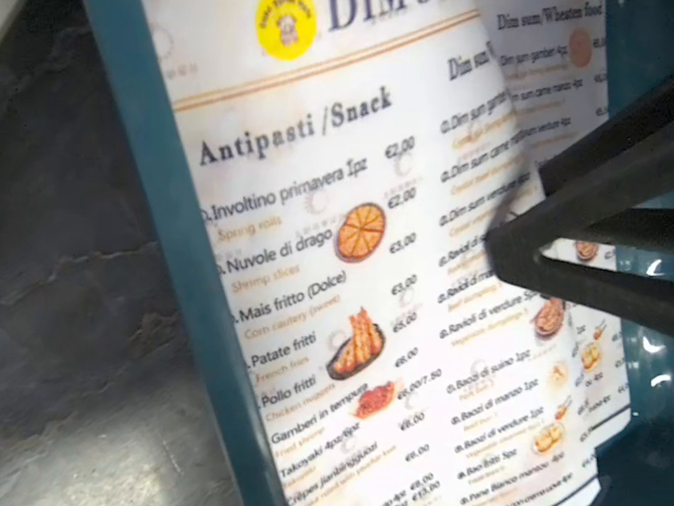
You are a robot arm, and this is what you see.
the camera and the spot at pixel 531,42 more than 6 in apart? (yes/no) yes
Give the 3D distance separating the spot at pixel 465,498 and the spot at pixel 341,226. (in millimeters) 108 mm
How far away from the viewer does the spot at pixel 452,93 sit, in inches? 6.4 in
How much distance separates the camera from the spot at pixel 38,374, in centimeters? 13.5 cm
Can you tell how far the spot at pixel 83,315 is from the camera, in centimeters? 14.1 cm
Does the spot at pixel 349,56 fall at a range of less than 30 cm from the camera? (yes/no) yes
